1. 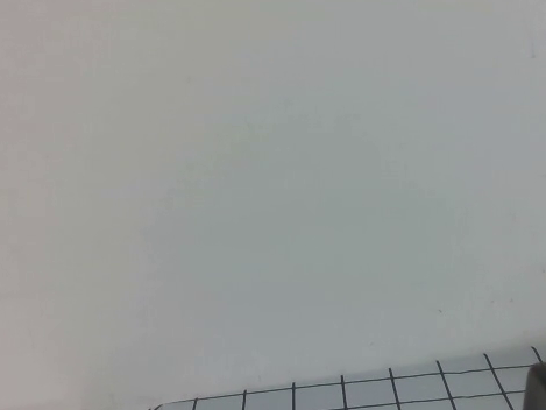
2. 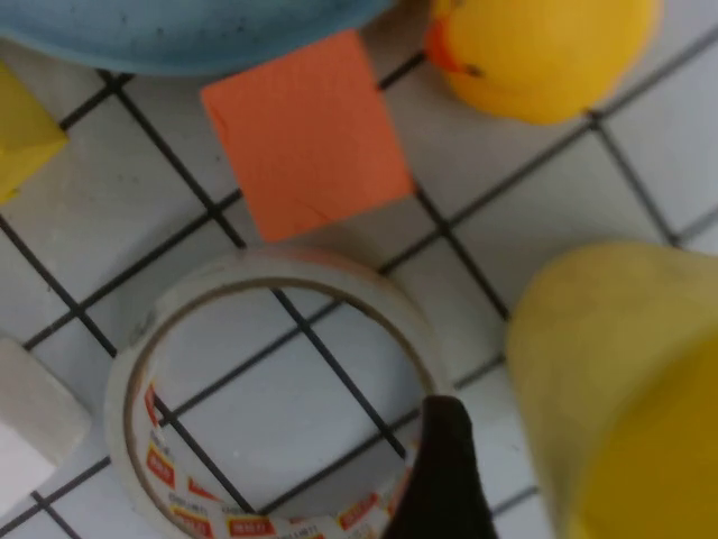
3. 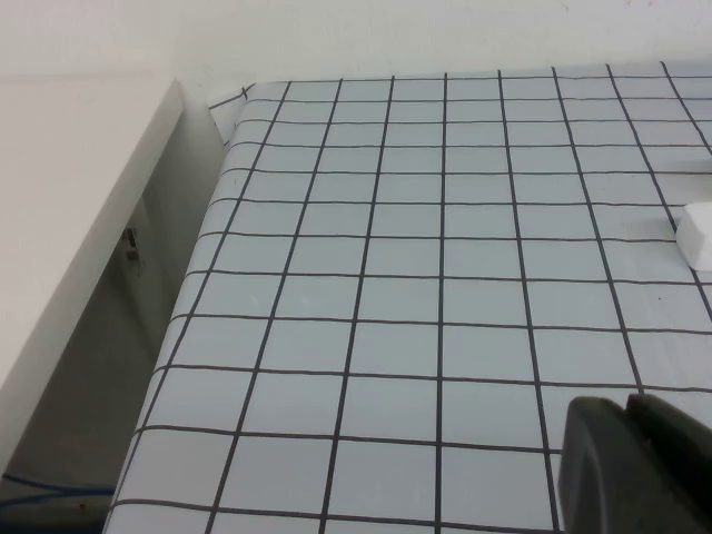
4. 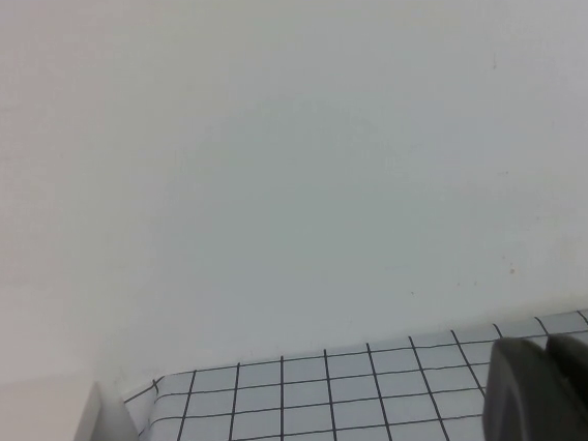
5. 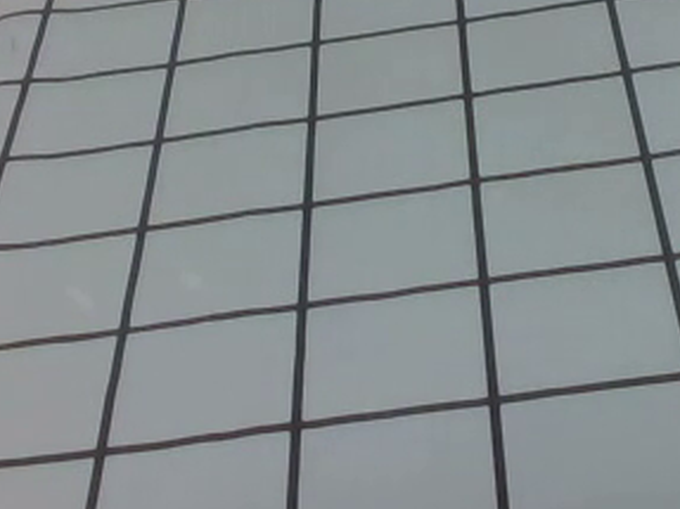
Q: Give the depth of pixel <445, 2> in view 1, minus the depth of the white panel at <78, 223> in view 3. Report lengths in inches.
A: 5.0
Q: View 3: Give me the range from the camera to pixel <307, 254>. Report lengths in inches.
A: 16.2
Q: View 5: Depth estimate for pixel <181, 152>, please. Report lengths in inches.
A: 16.6
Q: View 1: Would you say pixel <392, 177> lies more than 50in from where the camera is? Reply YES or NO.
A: NO
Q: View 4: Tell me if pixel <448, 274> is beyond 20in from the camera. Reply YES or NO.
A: YES
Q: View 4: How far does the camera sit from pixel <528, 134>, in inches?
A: 24.4
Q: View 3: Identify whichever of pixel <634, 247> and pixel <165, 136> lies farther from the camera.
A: pixel <165, 136>
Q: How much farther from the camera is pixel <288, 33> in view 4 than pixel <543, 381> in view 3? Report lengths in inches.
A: 9.4
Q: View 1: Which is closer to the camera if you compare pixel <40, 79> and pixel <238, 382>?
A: pixel <40, 79>
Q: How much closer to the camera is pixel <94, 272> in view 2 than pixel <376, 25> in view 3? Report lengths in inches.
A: 15.8
